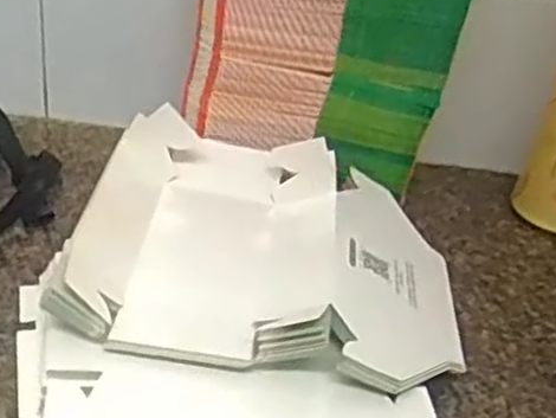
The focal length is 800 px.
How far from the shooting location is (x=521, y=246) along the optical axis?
0.863m

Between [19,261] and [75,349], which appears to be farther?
[19,261]

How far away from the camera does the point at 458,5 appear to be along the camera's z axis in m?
0.754

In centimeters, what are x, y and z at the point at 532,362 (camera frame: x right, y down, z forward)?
(21.8, 13.4, 70.3)

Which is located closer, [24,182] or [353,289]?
[353,289]

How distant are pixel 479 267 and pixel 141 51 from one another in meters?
0.418

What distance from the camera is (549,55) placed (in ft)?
2.895

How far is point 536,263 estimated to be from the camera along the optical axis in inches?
33.05

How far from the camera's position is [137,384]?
0.566 metres

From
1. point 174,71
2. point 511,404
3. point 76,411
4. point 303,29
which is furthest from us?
point 174,71

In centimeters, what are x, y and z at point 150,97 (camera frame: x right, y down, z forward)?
(-14.3, -12.1, 90.3)

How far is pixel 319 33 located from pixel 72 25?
285mm

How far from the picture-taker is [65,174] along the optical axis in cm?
86.9

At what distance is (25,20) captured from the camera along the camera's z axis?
2.927 feet

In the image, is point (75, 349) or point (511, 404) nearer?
point (75, 349)

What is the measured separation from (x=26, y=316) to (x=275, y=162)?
27.9 centimetres

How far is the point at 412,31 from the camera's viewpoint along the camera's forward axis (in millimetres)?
766

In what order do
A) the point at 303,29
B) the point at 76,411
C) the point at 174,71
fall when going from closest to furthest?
the point at 76,411, the point at 303,29, the point at 174,71

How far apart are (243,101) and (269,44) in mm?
62

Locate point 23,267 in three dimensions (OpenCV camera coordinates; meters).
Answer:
(-0.233, 0.052, 0.712)

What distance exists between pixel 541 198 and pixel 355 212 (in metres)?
0.260

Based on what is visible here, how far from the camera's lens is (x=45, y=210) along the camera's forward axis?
767mm

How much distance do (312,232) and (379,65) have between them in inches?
6.81
